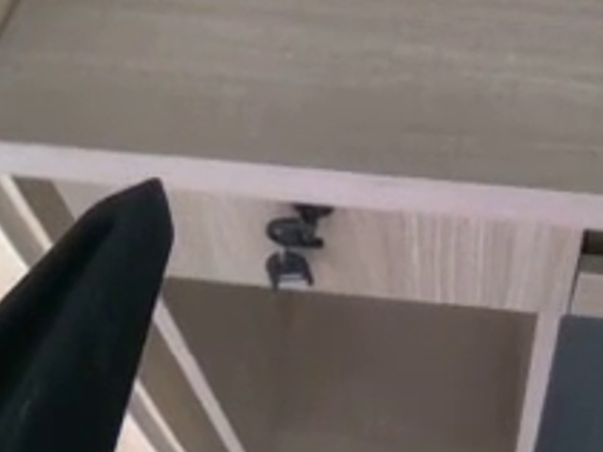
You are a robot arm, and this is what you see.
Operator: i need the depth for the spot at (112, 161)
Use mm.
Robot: 470
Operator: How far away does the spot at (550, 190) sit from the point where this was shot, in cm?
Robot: 42.5
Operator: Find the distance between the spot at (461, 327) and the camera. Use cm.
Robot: 102.0
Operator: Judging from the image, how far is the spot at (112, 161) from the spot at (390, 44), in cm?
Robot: 14.9
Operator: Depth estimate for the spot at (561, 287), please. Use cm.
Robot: 52.3
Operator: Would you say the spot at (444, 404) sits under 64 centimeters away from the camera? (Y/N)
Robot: N
